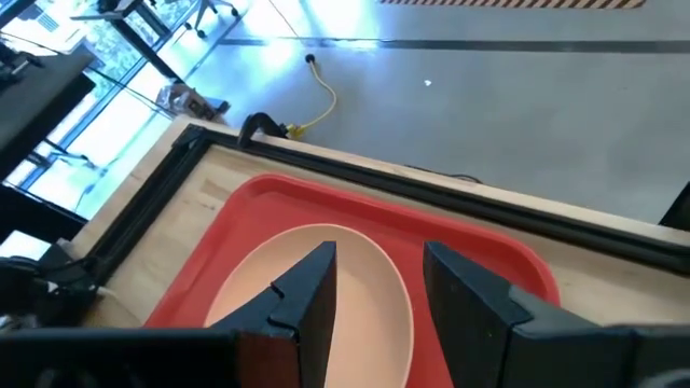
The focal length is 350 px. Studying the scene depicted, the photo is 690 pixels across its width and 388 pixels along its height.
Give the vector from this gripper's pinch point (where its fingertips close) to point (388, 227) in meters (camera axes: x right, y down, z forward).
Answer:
(0.036, 0.021, 0.323)

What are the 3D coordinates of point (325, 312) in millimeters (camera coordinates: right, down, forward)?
(-6, 26, 78)

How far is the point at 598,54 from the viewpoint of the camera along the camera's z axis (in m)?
1.472

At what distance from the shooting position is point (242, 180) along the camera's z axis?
0.588 m

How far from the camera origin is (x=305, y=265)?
85 millimetres

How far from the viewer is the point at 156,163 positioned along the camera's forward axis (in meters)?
0.702

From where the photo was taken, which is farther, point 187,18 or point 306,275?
point 187,18

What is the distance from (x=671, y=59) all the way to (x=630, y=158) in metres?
0.493

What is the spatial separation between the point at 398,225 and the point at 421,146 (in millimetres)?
1220

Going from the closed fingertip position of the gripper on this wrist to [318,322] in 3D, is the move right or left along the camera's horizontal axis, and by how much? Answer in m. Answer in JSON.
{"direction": "left", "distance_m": 0.017}

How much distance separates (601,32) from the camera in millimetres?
1523

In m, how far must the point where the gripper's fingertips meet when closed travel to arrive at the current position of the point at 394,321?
0.279

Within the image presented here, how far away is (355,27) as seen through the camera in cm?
233.0

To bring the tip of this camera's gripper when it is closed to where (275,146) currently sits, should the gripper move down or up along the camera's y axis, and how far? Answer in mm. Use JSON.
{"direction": "up", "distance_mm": 102}

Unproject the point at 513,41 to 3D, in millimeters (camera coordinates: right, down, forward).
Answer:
(797, -759, 1703)

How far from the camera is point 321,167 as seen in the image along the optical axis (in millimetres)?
518

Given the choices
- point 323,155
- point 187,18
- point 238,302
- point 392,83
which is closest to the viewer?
point 238,302

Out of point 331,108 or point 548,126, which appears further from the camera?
point 331,108

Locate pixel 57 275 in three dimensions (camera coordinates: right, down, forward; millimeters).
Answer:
(-473, 128, 556)

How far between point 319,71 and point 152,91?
1.475 meters

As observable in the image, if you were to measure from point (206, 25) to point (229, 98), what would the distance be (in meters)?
1.398

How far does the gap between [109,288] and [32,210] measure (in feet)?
1.479

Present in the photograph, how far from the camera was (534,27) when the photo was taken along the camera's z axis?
5.562 feet

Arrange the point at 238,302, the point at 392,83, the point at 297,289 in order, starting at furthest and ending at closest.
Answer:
the point at 392,83 > the point at 238,302 > the point at 297,289

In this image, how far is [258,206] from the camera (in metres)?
0.540

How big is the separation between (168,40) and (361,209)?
351.6cm
